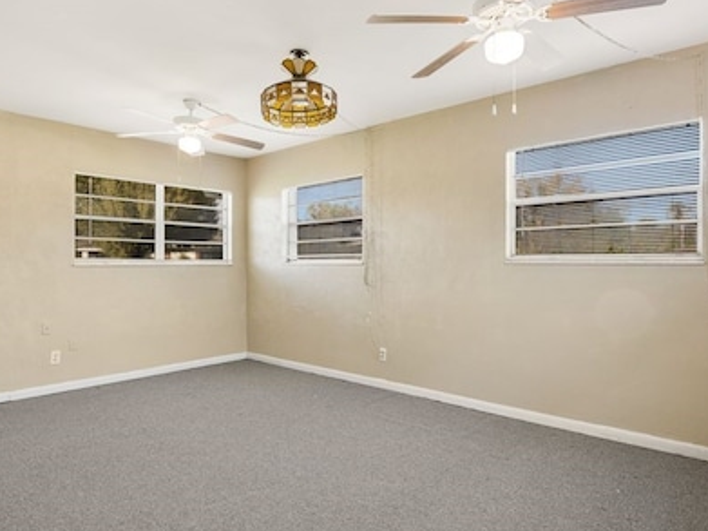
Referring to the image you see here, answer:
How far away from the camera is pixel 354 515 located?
8.26 ft

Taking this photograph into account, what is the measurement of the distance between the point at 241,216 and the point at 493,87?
368 centimetres

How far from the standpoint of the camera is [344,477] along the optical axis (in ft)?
9.71

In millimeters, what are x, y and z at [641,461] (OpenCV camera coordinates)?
(1818, 1234, 3167)

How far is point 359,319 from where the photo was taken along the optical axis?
5.29 meters

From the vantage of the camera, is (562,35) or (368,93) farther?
(368,93)

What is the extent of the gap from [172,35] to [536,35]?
2137 millimetres

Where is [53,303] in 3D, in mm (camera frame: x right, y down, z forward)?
(-2912, 367, 4885)

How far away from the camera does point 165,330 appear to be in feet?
18.9

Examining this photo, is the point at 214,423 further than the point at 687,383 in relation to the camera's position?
Yes

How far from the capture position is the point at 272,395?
4.76 m

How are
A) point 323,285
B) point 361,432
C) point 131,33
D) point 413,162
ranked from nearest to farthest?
point 131,33 < point 361,432 < point 413,162 < point 323,285

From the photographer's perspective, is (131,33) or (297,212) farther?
(297,212)

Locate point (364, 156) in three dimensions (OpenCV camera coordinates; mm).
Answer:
(114, -1132, 5226)

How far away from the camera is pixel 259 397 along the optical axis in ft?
15.4

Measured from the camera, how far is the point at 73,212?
198 inches

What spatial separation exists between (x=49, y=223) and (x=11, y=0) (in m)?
2.68

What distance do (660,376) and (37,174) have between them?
18.0 feet

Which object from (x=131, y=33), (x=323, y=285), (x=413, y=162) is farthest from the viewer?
(x=323, y=285)

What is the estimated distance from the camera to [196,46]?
3190 millimetres

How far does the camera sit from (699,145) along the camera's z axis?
3227mm

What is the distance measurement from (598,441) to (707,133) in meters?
2.17

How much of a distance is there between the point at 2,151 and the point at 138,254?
160 cm
